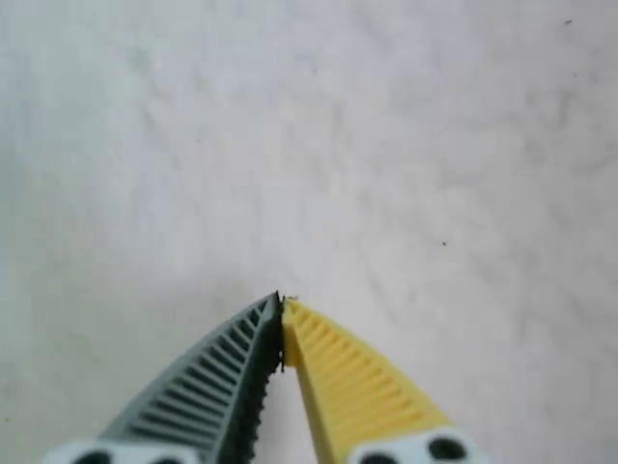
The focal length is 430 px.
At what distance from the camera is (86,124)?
0.161 meters

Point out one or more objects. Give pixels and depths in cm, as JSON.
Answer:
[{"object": "counter", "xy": [386, 145], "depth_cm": 15.5}]

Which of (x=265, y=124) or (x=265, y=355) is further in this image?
(x=265, y=124)

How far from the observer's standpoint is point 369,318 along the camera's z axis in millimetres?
143

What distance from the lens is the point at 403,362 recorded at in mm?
140

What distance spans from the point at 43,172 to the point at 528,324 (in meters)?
0.175

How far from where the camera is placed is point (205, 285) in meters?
0.147

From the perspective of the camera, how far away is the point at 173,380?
9.3 centimetres

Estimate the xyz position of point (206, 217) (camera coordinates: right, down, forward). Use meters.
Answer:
(-0.036, -0.006, 0.152)

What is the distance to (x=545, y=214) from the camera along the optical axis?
5.84 inches

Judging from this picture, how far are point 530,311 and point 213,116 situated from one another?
12.8 cm

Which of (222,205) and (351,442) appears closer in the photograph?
(351,442)

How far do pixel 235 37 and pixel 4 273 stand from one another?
118 mm

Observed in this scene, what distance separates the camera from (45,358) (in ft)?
0.472

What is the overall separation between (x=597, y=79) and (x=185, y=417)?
6.81 inches

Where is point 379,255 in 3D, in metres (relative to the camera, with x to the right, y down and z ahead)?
(0.023, 0.007, 0.147)

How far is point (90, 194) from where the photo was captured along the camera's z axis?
15.5 cm
